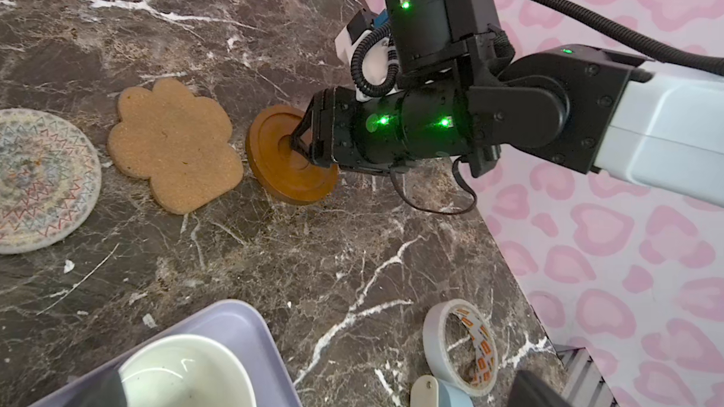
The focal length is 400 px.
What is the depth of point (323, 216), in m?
0.431
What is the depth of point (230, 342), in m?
0.322
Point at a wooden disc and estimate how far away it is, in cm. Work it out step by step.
Pixel: (294, 181)
Edge pixels: (259, 114), (315, 201)
Span in pixels = √((315 − 259)² + (201 − 114)²) = 103 px
True span ≈ 10.5 cm
Distance from the camera = focal length × true span ÷ span in pixels = 400 × 10.5 ÷ 103 = 40.8 cm
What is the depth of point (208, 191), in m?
0.362
